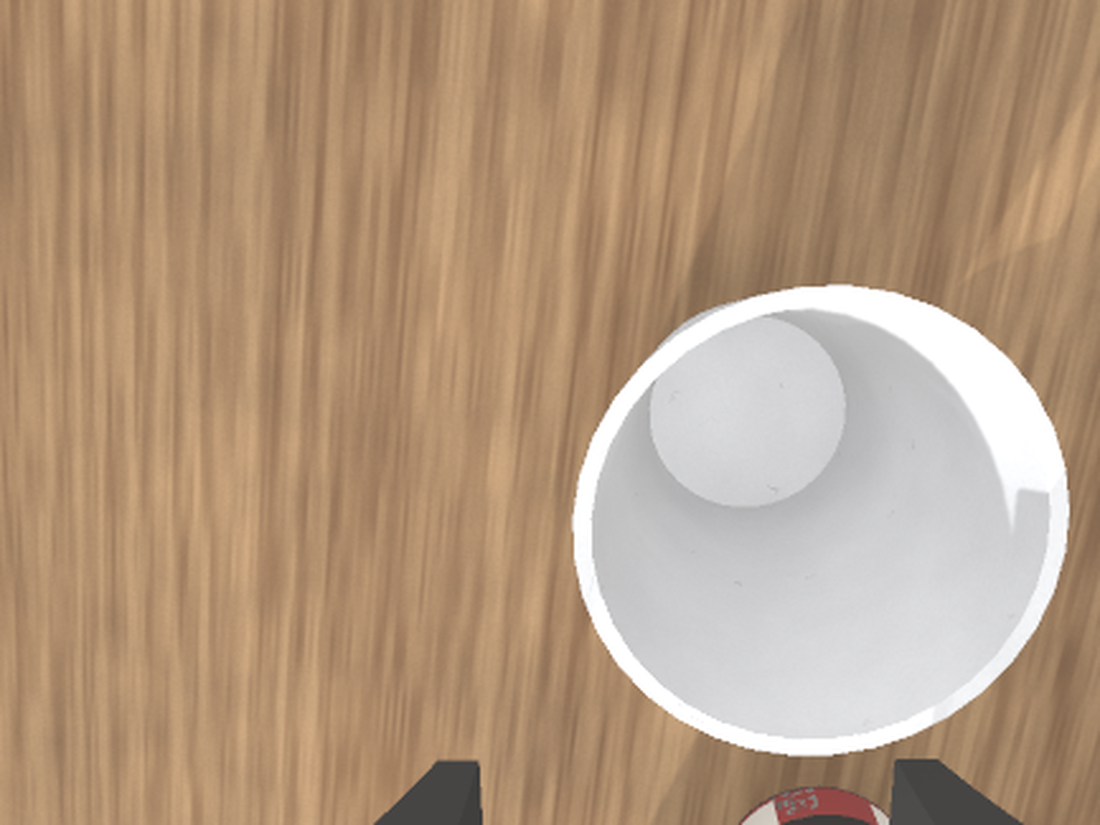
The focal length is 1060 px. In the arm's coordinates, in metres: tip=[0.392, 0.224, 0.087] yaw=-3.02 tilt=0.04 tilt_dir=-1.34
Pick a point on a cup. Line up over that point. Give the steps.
Cup: pixel (821, 519)
Going straight down, the gripper lands at: (661, 570)
Error right in the picture ≈ 0.038 m
Error up in the picture ≈ 0.022 m
Picture right, in the arm's axes = (cos(yaw), sin(yaw)) = (cos(-3.02), sin(-3.02)) = (-0.993, -0.121)
Picture up, in the arm's axes = (-sin(yaw), cos(yaw)) = (0.121, -0.993)
Move = error right · picture right + error up · picture up = 0.038 · (-0.993, -0.121) + 0.022 · (0.121, -0.993) = (-0.035, -0.026) m
Goal = tip + move = (0.392, 0.224) + (-0.035, -0.026) = (0.357, 0.198) m
Distance to move = √((-0.035)² + (-0.026)²) = 0.044 m
Lined up already (within 0.02 m)? 0.044 ≥ 0.02, so no
